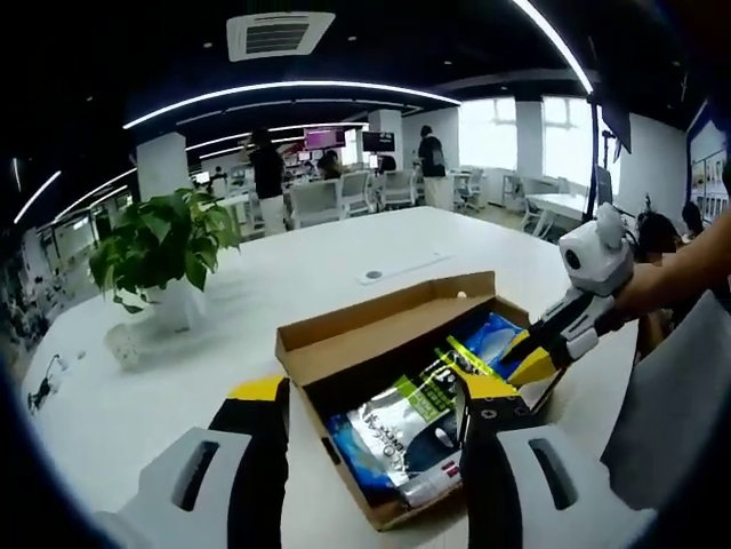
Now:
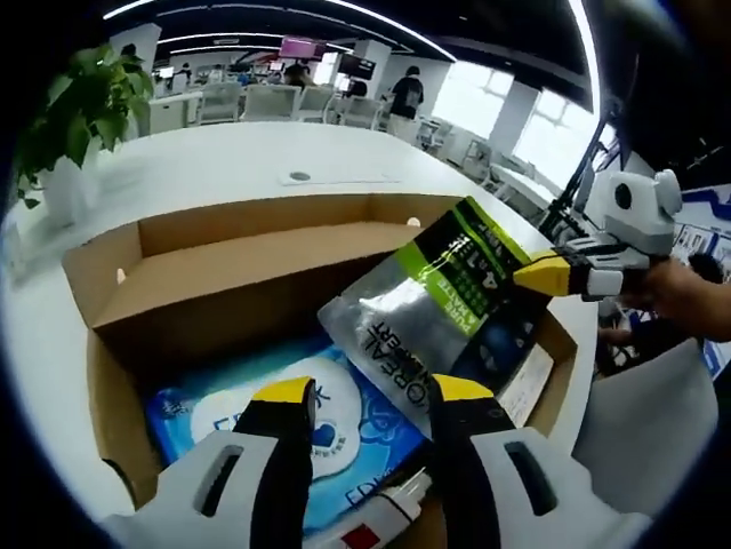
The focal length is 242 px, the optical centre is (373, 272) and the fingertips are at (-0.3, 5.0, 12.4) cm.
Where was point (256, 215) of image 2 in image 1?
[359, 315]
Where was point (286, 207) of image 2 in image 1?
[375, 305]
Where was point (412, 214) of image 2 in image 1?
[460, 289]
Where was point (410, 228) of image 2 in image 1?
[461, 300]
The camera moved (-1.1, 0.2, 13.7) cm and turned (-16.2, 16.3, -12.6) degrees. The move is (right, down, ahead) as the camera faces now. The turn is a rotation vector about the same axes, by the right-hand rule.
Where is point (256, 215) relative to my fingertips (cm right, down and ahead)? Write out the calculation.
In image 1: (359, 315)
Lens distortion: too large to triangulate
Depth ≈ 22.8 cm
Right of the camera ≈ -12.3 cm
Down from the camera ≈ -5.9 cm
Offset = (right, down, depth) - fingertips = (-12.3, -5.9, 22.8) - (-0.3, 5.0, 12.4) = (-12.0, -10.9, 10.4) cm
Between the fingers? no
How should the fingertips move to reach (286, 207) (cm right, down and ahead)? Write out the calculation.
In image 1: (375, 305)
Lens distortion: too large to triangulate
Depth ≈ 24.8 cm
Right of the camera ≈ -9.7 cm
Down from the camera ≈ -7.1 cm
Offset = (right, down, depth) - fingertips = (-9.7, -7.1, 24.8) - (-0.3, 5.0, 12.4) = (-9.4, -12.1, 12.4) cm
Between the fingers? no
